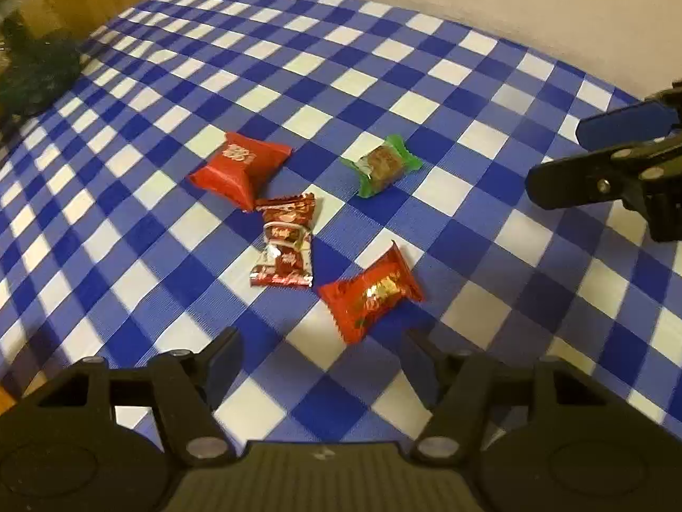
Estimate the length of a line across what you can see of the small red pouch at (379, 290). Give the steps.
True size: about 4.3 cm
Edges: (333, 318), (411, 271)
Size in the image = sqrt((411 - 333)^2 + (318 - 271)^2) = 91 px
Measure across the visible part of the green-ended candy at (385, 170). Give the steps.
True size: about 2.4 cm
Edges: (373, 149), (393, 184)
Size in the image = sqrt((393 - 373)^2 + (184 - 149)^2) = 40 px
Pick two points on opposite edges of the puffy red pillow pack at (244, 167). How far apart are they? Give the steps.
True size: about 3.8 cm
Edges: (216, 149), (267, 183)
Size in the image = sqrt((267 - 216)^2 + (183 - 149)^2) = 61 px
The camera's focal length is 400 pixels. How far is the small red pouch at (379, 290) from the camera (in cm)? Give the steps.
Distance = focal length * true size / size in the image = 400 * 4.3 / 91 = 18.9 cm
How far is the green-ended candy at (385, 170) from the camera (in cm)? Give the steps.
Distance = focal length * true size / size in the image = 400 * 2.4 / 40 = 24.0 cm
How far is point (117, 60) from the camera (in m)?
0.396
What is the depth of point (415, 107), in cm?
26.6
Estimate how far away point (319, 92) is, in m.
0.290
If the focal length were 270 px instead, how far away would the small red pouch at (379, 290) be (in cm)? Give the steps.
Distance = focal length * true size / size in the image = 270 * 4.3 / 91 = 12.8 cm
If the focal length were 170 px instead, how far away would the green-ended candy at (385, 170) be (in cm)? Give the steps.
Distance = focal length * true size / size in the image = 170 * 2.4 / 40 = 10.2 cm
